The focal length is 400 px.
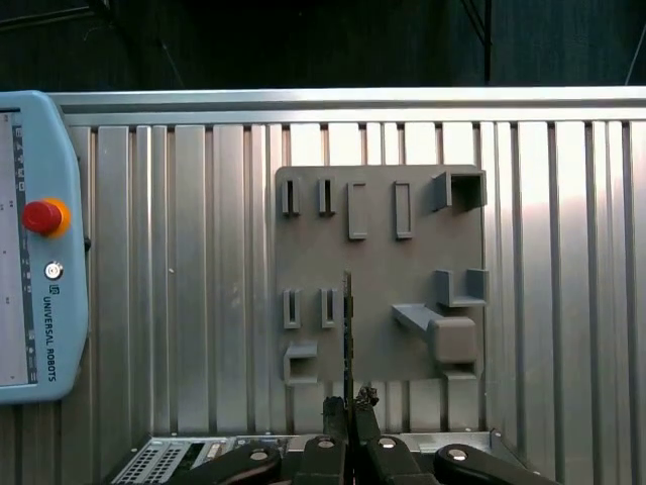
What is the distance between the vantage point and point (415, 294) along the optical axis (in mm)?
402

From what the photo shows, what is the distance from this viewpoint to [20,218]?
371mm

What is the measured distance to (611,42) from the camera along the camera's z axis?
4.160 ft

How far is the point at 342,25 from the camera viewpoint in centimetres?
123.6

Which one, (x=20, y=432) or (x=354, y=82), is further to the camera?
(x=354, y=82)

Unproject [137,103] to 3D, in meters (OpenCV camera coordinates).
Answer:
(-0.188, -0.148, 0.407)

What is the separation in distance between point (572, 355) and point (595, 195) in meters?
0.167

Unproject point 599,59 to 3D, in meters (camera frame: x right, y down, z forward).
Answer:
(0.885, -0.602, 1.262)

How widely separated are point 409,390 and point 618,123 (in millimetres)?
355

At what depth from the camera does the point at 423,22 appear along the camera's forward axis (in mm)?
1240

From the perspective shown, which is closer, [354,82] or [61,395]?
[61,395]

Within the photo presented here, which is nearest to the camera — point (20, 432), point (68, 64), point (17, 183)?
point (17, 183)

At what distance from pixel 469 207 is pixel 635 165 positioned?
0.615 feet

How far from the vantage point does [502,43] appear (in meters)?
1.249

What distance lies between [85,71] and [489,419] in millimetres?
1381

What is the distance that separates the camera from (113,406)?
0.402m

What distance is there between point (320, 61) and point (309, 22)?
12.8 centimetres

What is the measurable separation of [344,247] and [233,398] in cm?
19.0

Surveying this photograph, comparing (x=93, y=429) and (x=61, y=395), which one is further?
(x=93, y=429)

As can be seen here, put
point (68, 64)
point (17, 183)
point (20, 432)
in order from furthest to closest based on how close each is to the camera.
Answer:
point (68, 64) > point (20, 432) > point (17, 183)

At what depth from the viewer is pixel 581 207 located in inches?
16.24

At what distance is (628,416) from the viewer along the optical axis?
1.340ft

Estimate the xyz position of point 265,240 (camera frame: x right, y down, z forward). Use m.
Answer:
(-0.056, -0.007, 0.406)
